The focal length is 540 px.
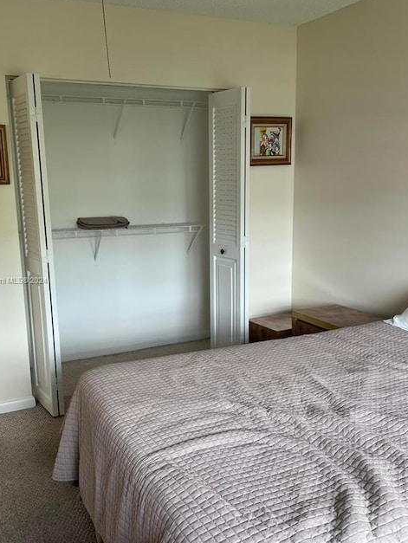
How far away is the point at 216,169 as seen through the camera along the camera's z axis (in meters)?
3.89

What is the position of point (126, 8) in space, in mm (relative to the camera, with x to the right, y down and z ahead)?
(-494, -1689, 3481)

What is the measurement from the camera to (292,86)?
417cm

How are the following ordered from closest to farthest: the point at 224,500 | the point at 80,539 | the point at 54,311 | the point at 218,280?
1. the point at 224,500
2. the point at 80,539
3. the point at 54,311
4. the point at 218,280

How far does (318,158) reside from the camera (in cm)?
400

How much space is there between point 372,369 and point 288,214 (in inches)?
86.0

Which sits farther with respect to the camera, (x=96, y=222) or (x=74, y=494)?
(x=96, y=222)

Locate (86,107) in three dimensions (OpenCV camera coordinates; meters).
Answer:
(-0.91, -1.26, 4.18)

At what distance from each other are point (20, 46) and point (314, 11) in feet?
6.39

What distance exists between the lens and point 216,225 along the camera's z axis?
13.1 feet

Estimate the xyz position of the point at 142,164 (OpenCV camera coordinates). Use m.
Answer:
(-0.51, -0.89, 4.48)

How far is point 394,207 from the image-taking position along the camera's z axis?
3.36 metres

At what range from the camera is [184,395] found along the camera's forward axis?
2071 mm

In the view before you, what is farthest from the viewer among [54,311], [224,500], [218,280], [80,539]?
[218,280]

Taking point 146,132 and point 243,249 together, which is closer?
point 243,249

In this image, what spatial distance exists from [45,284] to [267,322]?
1647 millimetres

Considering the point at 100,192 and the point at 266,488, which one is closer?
the point at 266,488

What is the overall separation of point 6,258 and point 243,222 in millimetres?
1557

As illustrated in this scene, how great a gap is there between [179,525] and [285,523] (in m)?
0.26

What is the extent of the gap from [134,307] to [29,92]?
2.14m

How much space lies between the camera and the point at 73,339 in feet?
14.6

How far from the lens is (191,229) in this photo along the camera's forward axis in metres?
4.71

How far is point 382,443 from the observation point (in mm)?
1693
